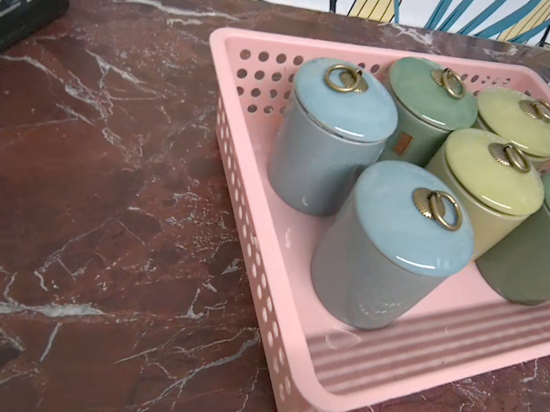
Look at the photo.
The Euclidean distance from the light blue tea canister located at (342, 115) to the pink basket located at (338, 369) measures 16.0 cm.
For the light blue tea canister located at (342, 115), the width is 7.2 cm.
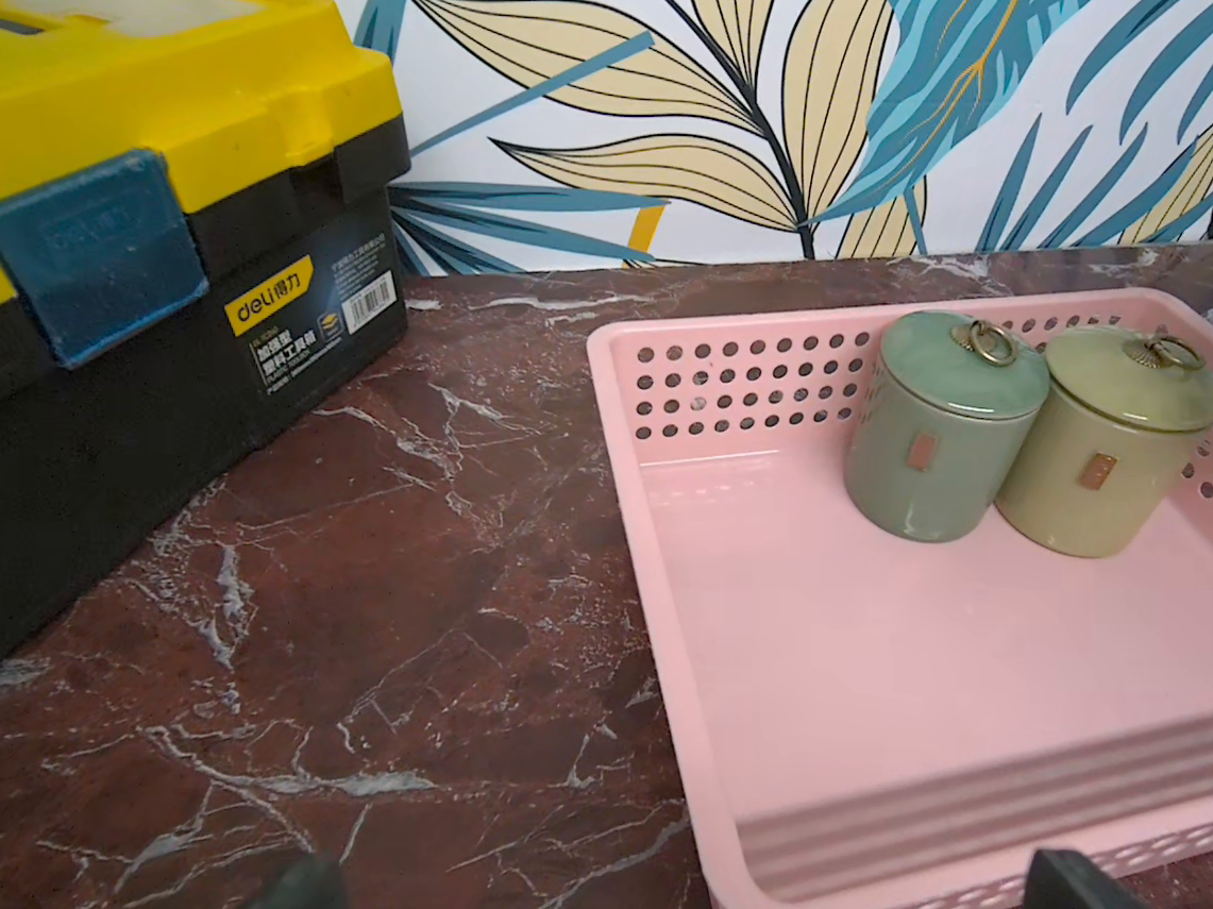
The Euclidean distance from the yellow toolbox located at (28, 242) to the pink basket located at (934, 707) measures 37.9 cm.
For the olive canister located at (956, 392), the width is 7.4 cm.
